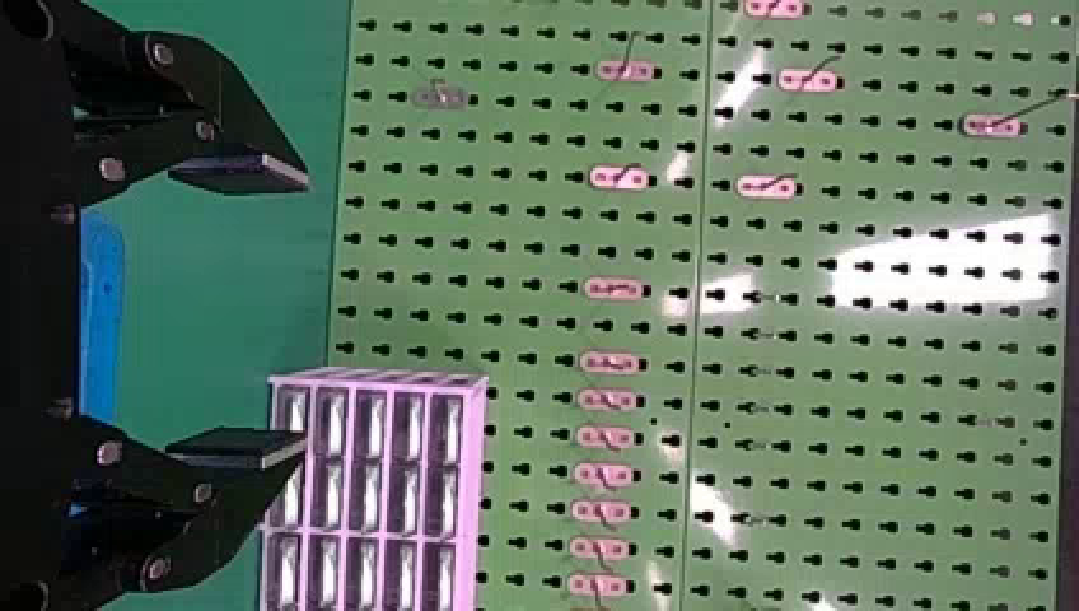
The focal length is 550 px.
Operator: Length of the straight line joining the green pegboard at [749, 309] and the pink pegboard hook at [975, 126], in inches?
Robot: 15.6 inches.
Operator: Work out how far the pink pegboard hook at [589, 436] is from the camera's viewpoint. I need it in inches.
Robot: 29.0 inches.
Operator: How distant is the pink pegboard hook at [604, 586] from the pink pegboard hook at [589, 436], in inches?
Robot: 7.9 inches.
